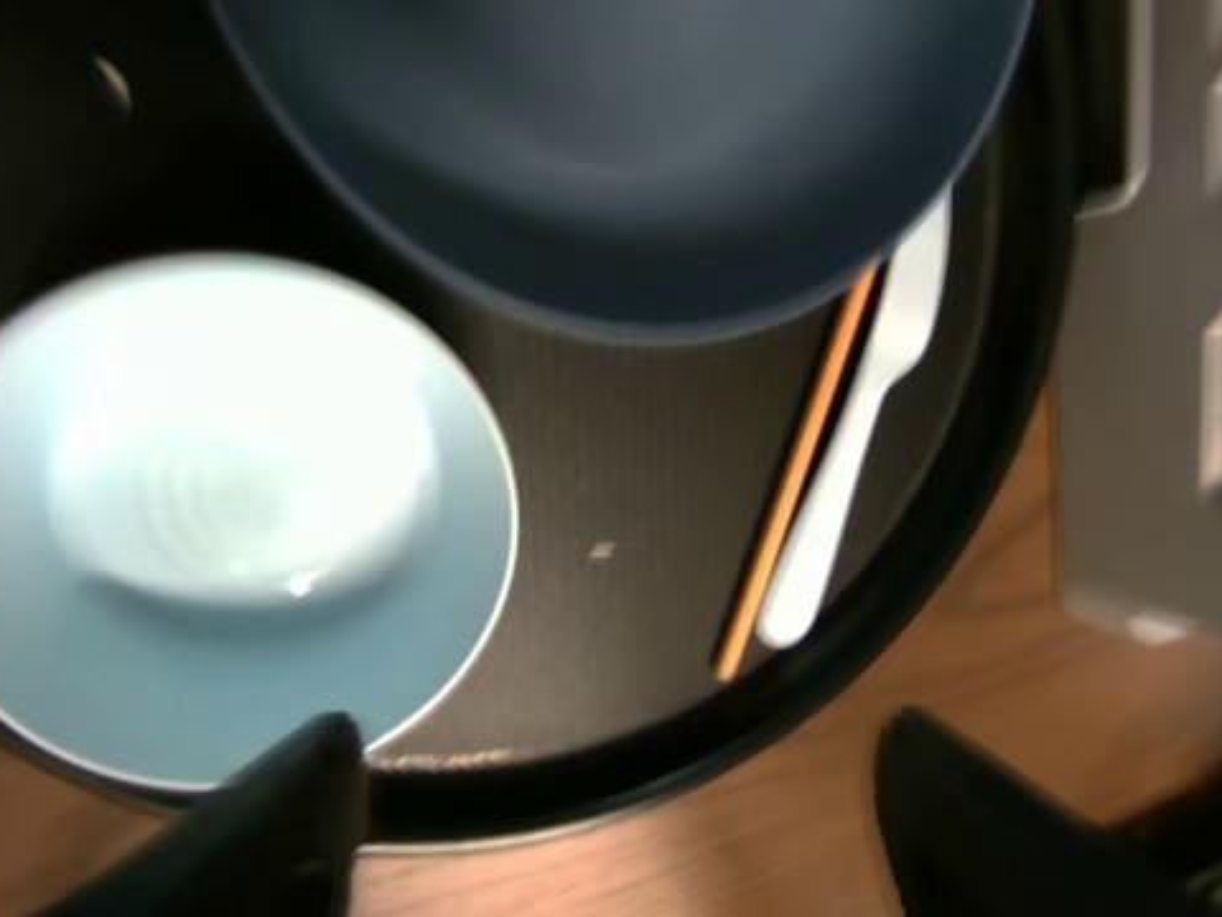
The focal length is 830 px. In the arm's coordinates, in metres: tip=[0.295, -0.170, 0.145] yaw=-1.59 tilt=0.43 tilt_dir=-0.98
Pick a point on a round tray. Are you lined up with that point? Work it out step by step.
Round tray: pixel (52, 169)
Going straight down, the gripper lands at: (436, 480)
Offset right in the picture ≈ -0.085 m
Offset up in the picture ≈ 0.077 m
Picture right, in the arm's axes = (cos(yaw), sin(yaw)) = (cos(-1.59), sin(-1.59)) = (-0.019, -1.000)
Picture up, in the arm's axes = (-sin(yaw), cos(yaw)) = (1.000, -0.019)
Move = offset right × picture right + offset up × picture up = -0.085 × (-0.019, -1.000) + 0.077 × (1.000, -0.019) = (0.079, 0.084) m
Target = tip + move = (0.295, -0.170) + (0.079, 0.084) = (0.374, -0.086) m
Length of the move = √(0.079² + 0.084²) = 0.115 m
Lined up (within 0.02 m)? 0.115 ≥ 0.02, so no
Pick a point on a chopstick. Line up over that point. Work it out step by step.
Chopstick: pixel (777, 523)
Going straight down, the gripper lands at: (436, 480)
Offset right in the picture ≈ 0.109 m
Offset up in the picture ≈ -0.024 m
Picture right, in the arm's axes = (cos(yaw), sin(yaw)) = (cos(-1.59), sin(-1.59)) = (-0.019, -1.000)
Picture up, in the arm's axes = (-sin(yaw), cos(yaw)) = (1.000, -0.019)
Move = offset right × picture right + offset up × picture up = 0.109 × (-0.019, -1.000) + (-0.024) × (1.000, -0.019) = (-0.026, -0.109) m
Target = tip + move = (0.295, -0.170) + (-0.026, -0.109) = (0.269, -0.279) m
Length of the move = √((-0.026)² + (-0.109)²) = 0.112 m
Lined up before moving (within 0.02 m)? 0.112 ≥ 0.02, so no
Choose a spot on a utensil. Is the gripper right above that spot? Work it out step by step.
Utensil: pixel (912, 289)
Going straight down, the gripper lands at: (436, 480)
Offset right in the picture ≈ 0.154 m
Offset up in the picture ≈ 0.051 m
Picture right, in the arm's axes = (cos(yaw), sin(yaw)) = (cos(-1.59), sin(-1.59)) = (-0.019, -1.000)
Picture up, in the arm's axes = (-sin(yaw), cos(yaw)) = (1.000, -0.019)
Move = offset right × picture right + offset up × picture up = 0.154 × (-0.019, -1.000) + 0.051 × (1.000, -0.019) = (0.048, -0.155) m
Target = tip + move = (0.295, -0.170) + (0.048, -0.155) = (0.343, -0.325) m
Length of the move = √(0.048² + (-0.155)²) = 0.162 m
Lined up (within 0.02 m)? 0.162 ≥ 0.02, so no
